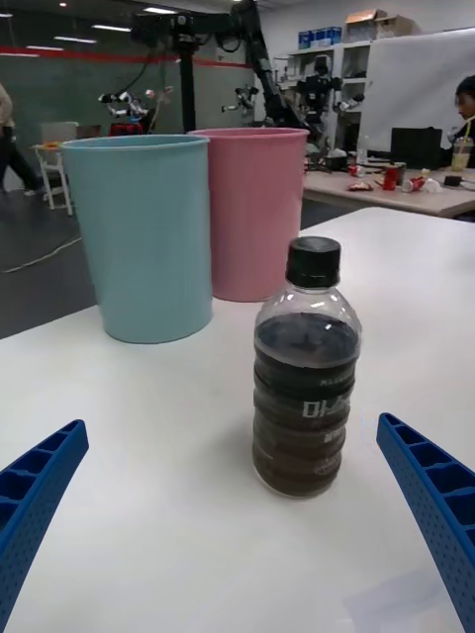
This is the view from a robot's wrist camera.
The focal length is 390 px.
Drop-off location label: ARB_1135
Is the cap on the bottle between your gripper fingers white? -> No, the cap on that bottle is black.
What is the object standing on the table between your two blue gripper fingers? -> A plastic bottle of dark liquid
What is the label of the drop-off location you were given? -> ARB_1135
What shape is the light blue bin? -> It is a round, open-topped container that tapers slightly towards its base.
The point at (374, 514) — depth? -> 266 mm
